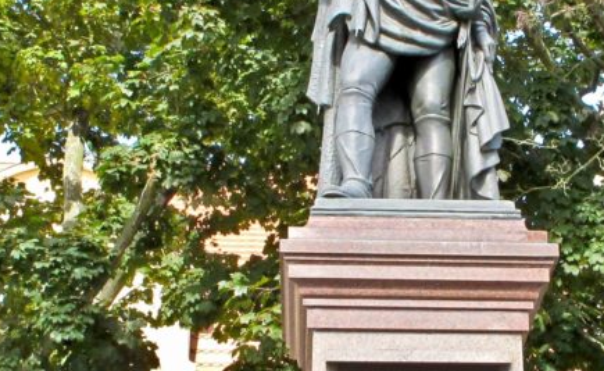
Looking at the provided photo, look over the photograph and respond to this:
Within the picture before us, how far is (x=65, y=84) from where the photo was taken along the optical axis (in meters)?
16.9

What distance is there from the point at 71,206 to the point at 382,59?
9850mm

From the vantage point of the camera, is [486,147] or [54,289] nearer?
[486,147]

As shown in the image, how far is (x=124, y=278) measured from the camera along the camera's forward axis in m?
15.5

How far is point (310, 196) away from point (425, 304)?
7.31 metres

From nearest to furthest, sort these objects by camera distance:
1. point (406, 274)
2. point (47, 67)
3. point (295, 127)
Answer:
point (406, 274)
point (295, 127)
point (47, 67)

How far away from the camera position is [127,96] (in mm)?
15550

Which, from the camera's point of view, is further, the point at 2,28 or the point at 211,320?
the point at 2,28

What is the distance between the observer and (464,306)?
7129 mm

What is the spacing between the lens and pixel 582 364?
13.9 meters

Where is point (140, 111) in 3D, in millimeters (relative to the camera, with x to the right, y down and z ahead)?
(-1644, -755, 15663)

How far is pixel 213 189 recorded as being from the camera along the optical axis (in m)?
14.4

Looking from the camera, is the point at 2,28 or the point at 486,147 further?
the point at 2,28

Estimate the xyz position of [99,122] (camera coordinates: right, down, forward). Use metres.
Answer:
(-2.27, -0.70, 17.23)

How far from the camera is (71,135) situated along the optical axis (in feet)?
58.2

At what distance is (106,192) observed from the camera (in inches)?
613

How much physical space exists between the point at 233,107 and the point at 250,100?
52cm

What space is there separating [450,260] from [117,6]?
9.99 metres

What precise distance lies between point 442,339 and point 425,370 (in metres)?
0.16

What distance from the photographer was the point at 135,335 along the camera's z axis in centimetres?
1430

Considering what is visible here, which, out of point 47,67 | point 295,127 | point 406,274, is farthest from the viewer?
point 47,67

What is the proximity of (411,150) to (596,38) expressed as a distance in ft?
22.2

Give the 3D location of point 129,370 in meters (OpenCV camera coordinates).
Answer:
(-1.61, 1.73, 14.44)
